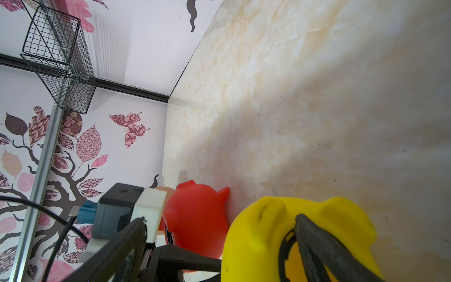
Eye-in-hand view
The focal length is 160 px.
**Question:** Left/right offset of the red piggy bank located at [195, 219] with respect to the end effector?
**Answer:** It's 0.035 metres to the left.

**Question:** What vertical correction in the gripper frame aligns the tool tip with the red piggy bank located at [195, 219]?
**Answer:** The gripper should go 0.108 metres down.

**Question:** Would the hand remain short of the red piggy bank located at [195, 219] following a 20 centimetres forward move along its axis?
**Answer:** no

